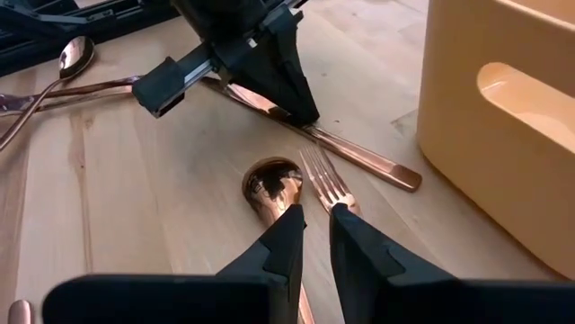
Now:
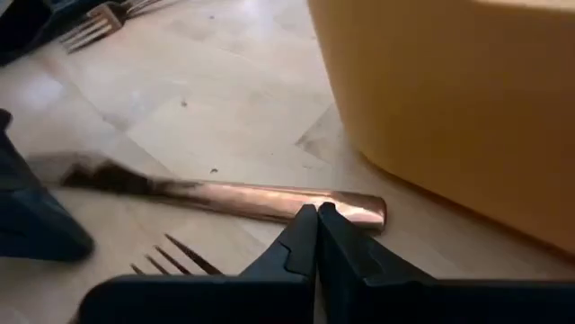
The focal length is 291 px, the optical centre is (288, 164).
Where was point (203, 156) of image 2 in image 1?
[332, 111]
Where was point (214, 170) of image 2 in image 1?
[336, 121]
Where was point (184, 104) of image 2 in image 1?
[324, 75]
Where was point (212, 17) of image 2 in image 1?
[354, 14]
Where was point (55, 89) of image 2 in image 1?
hidden
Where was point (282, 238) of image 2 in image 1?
on the gripper
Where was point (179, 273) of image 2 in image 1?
[309, 166]
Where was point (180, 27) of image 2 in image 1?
[328, 15]
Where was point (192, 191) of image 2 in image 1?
[323, 128]
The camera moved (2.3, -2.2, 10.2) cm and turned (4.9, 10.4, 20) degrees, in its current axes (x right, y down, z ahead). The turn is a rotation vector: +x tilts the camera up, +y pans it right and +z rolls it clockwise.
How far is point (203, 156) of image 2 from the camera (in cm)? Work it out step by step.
Same point in image 1: (332, 111)
Lens distortion: small
Corrected for the turn = (332, 111) rotated by (-4.9, -10.4, -20) degrees = (264, 134)
Disparity in x = 264 - 203 = 61 px
Pixels from centre = 264 - 288 = -24 px
Depth = (focal length * move right - pixels from centre * move ahead) / disparity = (291 * 2.3 - (-24) * 10.2) / 61 = (669.3 - (-244.8)) / 61 = 914.1 / 61 = 15.0 cm
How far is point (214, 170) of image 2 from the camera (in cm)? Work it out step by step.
Same point in image 1: (336, 121)
Lens distortion: small
Corrected for the turn = (336, 121) rotated by (-4.9, -10.4, -20) degrees = (271, 142)
Disparity in x = 271 - 214 = 57 px
Pixels from centre = 271 - 288 = -17 px
Depth = (focal length * move right - pixels from centre * move ahead) / disparity = (291 * 2.3 - (-17) * 10.2) / 57 = (669.3 - (-173.4)) / 57 = 842.7 / 57 = 14.8 cm
